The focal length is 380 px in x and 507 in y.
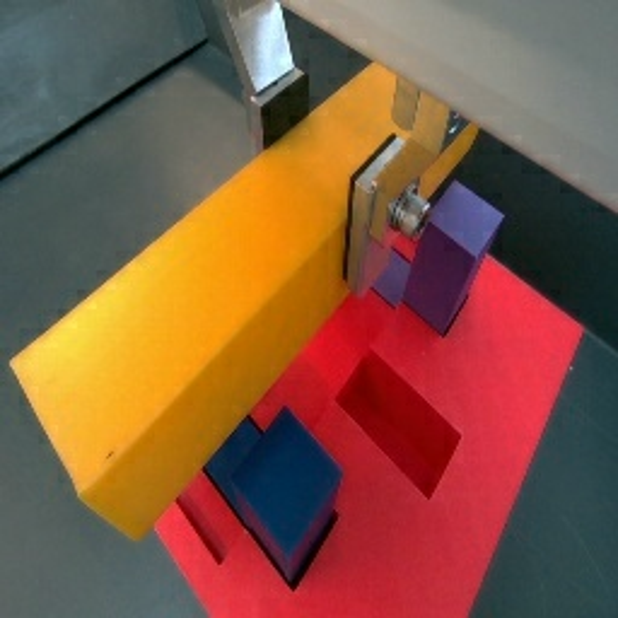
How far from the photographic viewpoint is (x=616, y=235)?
0.25m

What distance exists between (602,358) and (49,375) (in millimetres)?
350

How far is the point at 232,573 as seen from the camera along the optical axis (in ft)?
0.56

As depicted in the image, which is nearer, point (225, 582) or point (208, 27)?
point (225, 582)

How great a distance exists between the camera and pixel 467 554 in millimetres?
177

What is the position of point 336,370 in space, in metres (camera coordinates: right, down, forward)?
(0.021, 0.028, 0.229)

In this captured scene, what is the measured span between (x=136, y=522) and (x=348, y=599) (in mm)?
108

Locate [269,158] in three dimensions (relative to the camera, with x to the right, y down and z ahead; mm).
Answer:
(-11, -39, 130)

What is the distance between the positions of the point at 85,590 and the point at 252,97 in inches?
8.86

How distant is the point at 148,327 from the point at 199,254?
0.071 ft

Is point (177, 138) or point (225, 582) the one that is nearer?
point (225, 582)

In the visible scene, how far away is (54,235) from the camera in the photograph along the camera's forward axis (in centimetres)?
32.9

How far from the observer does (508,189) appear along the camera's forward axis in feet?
0.95

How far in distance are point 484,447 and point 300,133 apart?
0.15m

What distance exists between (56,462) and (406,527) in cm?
22.3

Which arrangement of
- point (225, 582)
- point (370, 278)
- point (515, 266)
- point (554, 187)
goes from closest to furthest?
point (370, 278) → point (225, 582) → point (554, 187) → point (515, 266)

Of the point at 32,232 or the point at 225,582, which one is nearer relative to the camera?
the point at 225,582

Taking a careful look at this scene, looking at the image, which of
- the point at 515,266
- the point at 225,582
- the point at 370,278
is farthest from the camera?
the point at 515,266

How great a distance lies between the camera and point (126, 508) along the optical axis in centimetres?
9.6

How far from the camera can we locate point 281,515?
5.21 inches

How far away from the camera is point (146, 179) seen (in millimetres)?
360

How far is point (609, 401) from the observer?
0.887 ft

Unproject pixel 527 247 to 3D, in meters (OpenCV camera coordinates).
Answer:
(0.180, -0.037, 0.298)
